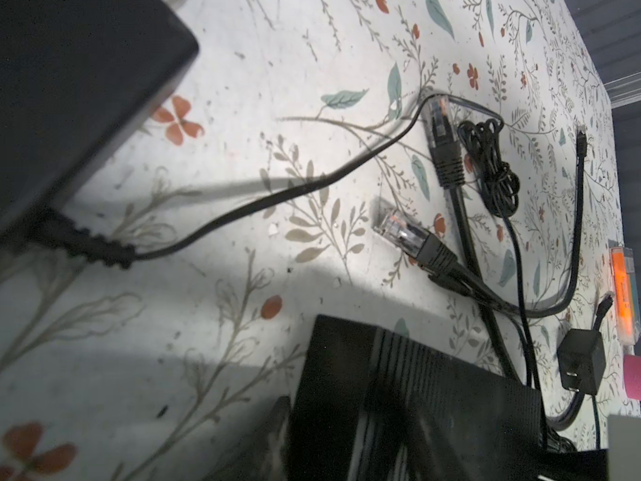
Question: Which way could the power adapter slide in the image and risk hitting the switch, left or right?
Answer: Left

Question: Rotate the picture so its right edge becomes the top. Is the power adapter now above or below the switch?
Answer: Above

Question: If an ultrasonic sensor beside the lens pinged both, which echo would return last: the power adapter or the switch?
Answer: The power adapter

